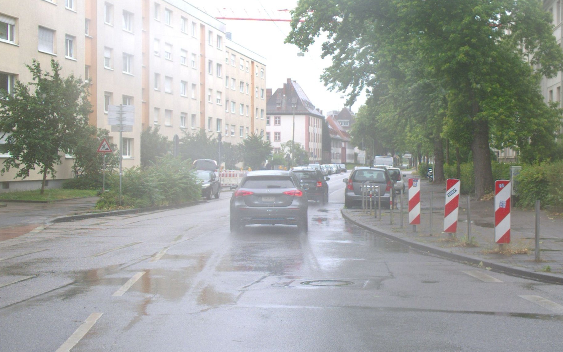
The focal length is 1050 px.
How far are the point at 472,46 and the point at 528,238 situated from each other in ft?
73.9

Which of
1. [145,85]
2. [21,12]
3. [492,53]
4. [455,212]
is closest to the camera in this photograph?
[455,212]

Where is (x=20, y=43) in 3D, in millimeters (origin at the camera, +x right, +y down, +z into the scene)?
(-12764, -6410, 51406)

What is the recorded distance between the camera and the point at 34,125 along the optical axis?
46.6 m

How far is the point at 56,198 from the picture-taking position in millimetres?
45341

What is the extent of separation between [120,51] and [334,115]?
45.5 meters

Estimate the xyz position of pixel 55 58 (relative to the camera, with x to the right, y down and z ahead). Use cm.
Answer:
(-1196, -619, 5577)

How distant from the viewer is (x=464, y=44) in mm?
38985

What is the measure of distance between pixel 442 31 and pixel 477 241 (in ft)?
77.3

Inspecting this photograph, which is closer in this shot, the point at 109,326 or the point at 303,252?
the point at 109,326

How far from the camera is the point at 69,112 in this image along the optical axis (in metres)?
48.3

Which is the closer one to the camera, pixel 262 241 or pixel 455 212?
pixel 455 212

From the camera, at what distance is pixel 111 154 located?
2300 inches

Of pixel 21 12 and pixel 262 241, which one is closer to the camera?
pixel 262 241

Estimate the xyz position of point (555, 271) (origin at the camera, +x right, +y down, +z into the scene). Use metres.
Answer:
(3.63, 1.26, 13.95)

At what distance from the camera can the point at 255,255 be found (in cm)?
2304

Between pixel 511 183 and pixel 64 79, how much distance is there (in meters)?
43.8

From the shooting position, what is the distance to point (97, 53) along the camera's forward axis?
207 ft

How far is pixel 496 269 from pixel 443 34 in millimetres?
25844

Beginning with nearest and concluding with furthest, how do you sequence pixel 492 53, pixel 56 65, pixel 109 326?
1. pixel 109 326
2. pixel 492 53
3. pixel 56 65

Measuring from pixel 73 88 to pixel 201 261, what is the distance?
26667 millimetres

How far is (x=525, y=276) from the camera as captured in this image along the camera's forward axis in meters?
16.7

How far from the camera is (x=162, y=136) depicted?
76.3 metres
